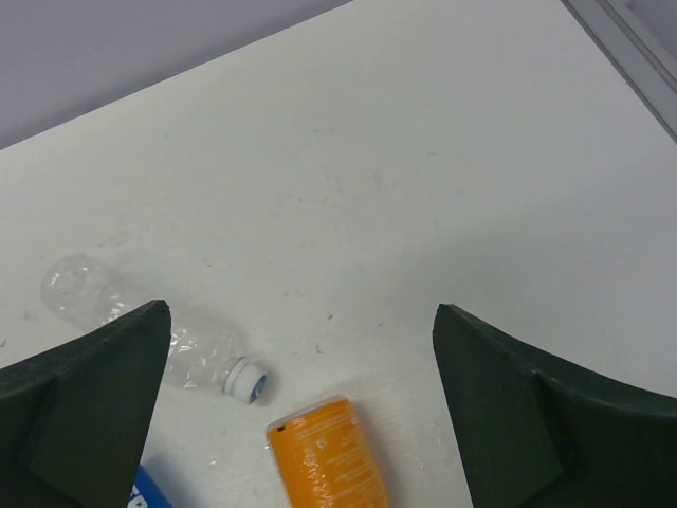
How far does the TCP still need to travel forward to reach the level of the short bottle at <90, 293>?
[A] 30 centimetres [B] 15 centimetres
B
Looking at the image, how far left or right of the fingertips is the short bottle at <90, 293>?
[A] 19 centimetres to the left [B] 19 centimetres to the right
A
